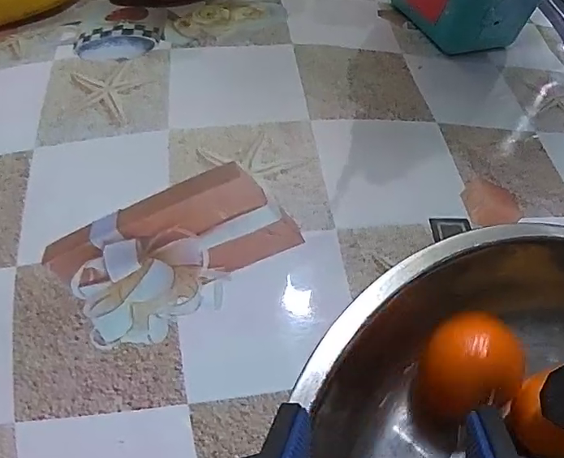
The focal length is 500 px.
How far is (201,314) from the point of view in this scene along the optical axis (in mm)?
181

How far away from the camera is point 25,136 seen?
0.22 m

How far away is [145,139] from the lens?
222 mm

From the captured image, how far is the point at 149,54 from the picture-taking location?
254 mm

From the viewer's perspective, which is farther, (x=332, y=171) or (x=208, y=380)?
(x=332, y=171)

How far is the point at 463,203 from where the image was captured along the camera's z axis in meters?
0.22

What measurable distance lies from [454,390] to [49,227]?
17.0cm

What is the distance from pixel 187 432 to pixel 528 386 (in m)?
0.12

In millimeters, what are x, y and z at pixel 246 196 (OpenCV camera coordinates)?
(-15, -14, 210)

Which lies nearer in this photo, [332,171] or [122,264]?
[122,264]

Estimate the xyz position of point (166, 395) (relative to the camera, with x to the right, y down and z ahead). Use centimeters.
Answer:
(-4.2, 5.6, 16.4)

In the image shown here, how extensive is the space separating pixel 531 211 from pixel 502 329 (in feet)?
0.30

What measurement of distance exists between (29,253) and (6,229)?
0.060 feet

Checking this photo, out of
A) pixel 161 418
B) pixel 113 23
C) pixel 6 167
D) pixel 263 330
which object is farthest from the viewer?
pixel 113 23

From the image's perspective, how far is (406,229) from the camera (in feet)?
0.68

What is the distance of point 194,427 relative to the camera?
158 mm

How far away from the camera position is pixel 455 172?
0.23 metres

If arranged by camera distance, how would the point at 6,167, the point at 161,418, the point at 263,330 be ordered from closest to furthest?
the point at 161,418, the point at 263,330, the point at 6,167

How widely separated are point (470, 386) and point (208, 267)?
0.347 feet

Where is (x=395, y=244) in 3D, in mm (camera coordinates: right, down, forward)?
(47, 6, 204)

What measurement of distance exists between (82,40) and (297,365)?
217 millimetres

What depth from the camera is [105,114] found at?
229 mm
